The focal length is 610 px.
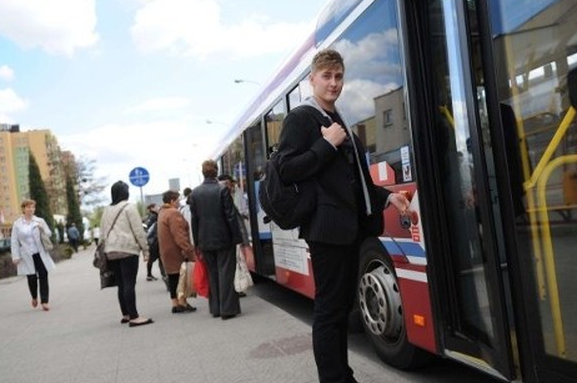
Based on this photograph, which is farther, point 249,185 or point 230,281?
point 249,185

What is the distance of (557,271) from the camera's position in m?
2.67

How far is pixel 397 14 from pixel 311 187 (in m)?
1.30

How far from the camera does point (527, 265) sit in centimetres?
280

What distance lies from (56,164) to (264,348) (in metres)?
59.0

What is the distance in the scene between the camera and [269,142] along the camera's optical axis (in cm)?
790

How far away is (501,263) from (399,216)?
110 cm

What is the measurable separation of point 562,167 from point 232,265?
5.39 metres

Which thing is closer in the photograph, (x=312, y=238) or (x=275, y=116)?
(x=312, y=238)

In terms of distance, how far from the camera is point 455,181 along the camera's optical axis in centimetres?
340

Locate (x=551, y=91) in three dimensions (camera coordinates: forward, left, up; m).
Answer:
(2.57, -1.12, 0.43)

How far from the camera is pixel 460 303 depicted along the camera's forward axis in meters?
3.46

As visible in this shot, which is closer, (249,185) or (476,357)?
(476,357)

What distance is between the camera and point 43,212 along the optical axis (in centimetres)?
4161

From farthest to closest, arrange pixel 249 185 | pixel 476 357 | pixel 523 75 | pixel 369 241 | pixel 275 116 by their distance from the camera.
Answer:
1. pixel 249 185
2. pixel 275 116
3. pixel 369 241
4. pixel 476 357
5. pixel 523 75

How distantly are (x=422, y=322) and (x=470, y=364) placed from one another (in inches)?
20.3

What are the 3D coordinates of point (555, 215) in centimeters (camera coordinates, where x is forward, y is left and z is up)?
(263, -116, -10)

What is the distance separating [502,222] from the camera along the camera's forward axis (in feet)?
9.57

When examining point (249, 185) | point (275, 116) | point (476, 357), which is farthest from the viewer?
point (249, 185)

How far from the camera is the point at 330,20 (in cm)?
533

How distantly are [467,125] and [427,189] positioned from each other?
0.58 meters

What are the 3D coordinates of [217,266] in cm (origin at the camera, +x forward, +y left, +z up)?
(760, 87, -92)

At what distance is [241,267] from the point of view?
316 inches
